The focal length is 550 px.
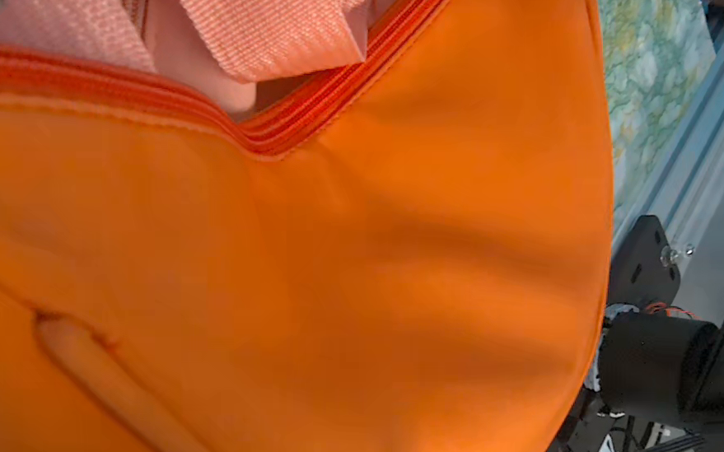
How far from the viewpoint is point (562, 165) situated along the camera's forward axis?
22.8 cm

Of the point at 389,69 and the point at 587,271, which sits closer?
the point at 389,69

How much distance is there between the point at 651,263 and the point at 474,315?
0.272 metres

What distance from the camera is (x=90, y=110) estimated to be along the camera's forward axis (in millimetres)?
106

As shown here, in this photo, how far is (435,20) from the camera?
21.1cm

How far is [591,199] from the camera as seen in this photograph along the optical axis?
0.234 m

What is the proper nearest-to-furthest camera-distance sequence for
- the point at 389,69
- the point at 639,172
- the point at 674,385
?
the point at 389,69 < the point at 674,385 < the point at 639,172

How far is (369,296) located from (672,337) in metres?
0.235

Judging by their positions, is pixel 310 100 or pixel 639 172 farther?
pixel 639 172

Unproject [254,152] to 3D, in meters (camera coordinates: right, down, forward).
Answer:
(-0.030, -0.019, 0.162)

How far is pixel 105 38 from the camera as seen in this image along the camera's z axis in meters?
0.115

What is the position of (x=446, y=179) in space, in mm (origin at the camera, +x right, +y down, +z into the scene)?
(31, -15, 202)

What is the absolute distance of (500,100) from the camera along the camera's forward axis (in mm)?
218

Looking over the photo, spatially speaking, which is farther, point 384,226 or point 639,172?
point 639,172

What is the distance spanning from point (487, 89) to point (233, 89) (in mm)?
99

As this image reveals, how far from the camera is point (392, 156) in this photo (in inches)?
7.69

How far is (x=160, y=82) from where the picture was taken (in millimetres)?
121

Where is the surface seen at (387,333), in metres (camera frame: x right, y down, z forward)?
(0.008, 0.029, 0.158)

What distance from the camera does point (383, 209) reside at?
0.610 ft

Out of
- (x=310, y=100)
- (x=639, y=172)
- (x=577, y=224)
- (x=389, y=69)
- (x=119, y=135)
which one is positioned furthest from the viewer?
(x=639, y=172)

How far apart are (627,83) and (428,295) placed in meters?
0.283

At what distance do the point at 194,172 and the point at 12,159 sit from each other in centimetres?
3.6

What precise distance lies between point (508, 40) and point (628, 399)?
216 millimetres
